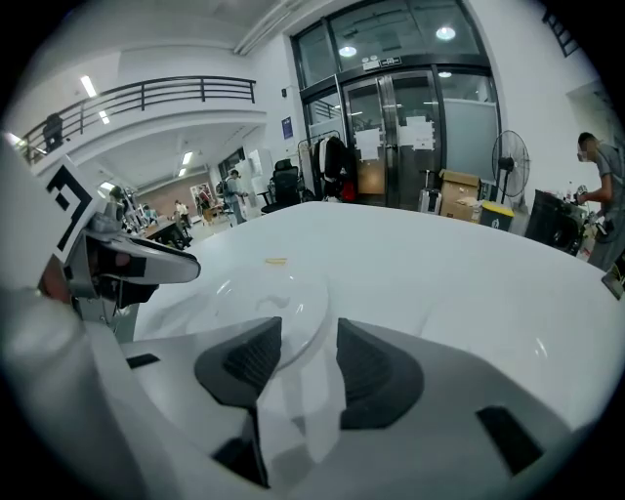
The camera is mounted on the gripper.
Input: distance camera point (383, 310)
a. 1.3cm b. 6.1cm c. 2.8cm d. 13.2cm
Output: d. 13.2cm
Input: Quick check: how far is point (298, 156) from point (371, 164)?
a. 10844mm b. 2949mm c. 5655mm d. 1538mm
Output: d. 1538mm
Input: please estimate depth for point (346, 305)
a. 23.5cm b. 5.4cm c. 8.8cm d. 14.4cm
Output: d. 14.4cm
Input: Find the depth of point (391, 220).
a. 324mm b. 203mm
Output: a. 324mm
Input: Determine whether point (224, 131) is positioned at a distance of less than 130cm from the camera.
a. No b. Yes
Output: a. No
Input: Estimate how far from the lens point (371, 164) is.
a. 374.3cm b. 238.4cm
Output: b. 238.4cm
